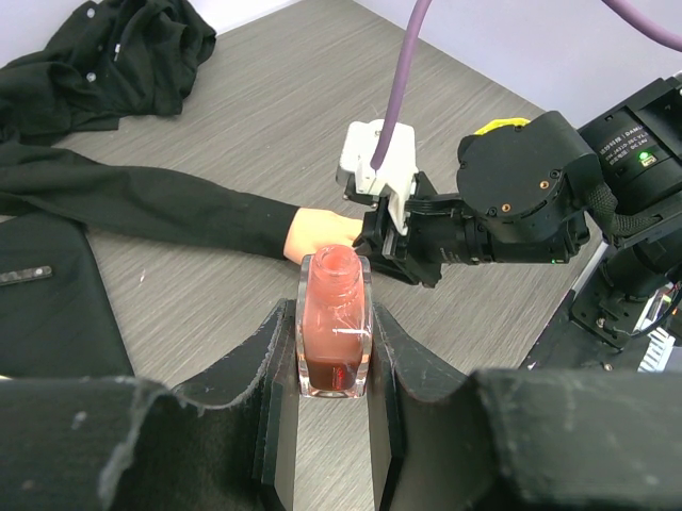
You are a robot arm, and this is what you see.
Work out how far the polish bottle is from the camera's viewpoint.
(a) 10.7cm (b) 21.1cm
a
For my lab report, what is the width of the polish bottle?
1.9cm
